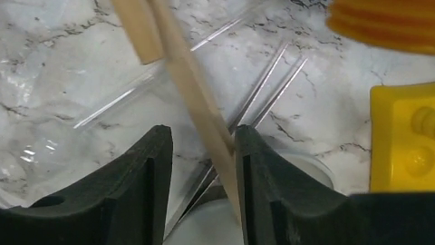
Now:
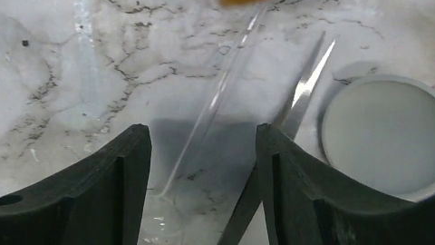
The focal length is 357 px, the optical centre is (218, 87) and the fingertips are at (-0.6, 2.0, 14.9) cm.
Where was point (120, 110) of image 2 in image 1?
[74, 34]
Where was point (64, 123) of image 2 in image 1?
[11, 16]
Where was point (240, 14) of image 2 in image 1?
[223, 14]
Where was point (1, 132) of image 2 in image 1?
out of view
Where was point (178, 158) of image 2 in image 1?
[106, 105]
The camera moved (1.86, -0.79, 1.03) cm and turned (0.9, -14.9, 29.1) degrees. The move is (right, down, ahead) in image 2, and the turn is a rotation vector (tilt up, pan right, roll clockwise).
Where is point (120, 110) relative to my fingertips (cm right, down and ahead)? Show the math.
In image 1: (74, 34)
Lens distortion: small
Without the rotation = (74, 34) rotated by (-0.9, 14.9, -29.1) degrees = (165, 92)
Disparity in x = 165 - 120 = 45 px
Pixels from centre = 165 - 218 = -53 px
Depth = (focal length * move right - pixels from centre * move ahead) / disparity = (357 * 1.86 - (-53) * 1.03) / 45 = (664.02 - (-54.59)) / 45 = 718.61 / 45 = 16.0 cm
Right of the camera = (x - centre x) * depth / focal length = (120 - 218) * 16.0 / 357 = -4.4 cm
Down from the camera = (y - centre y) * depth / focal length = (110 - 87) * 16.0 / 357 = 1.0 cm
From the fingertips = (right, down, depth) - fingertips = (-4.4, 1.0, 16.0) - (-0.6, 2.0, 14.9) = (-3.8, -1.0, 1.1) cm
Would closing now pinch that exact spot? maybe
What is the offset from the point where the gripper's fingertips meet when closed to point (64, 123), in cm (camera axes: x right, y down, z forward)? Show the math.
In image 1: (11, 16)
Lens distortion: small
Without the rotation = (11, 16) rotated by (-0.9, 14.9, -29.1) degrees = (112, 105)
Disparity in x = 112 - 64 = 48 px
Pixels from centre = 112 - 218 = -106 px
Depth = (focal length * move right - pixels from centre * move ahead) / disparity = (357 * 1.86 - (-106) * 1.03) / 48 = (664.02 - (-109.18)) / 48 = 773.2 / 48 = 16.1 cm
Right of the camera = (x - centre x) * depth / focal length = (64 - 218) * 16.1 / 357 = -6.9 cm
Down from the camera = (y - centre y) * depth / focal length = (123 - 87) * 16.1 / 357 = 1.6 cm
From the fingertips = (right, down, depth) - fingertips = (-6.9, 1.6, 16.1) - (-0.6, 2.0, 14.9) = (-6.3, -0.4, 1.2) cm
Would closing now pinch that exact spot? no
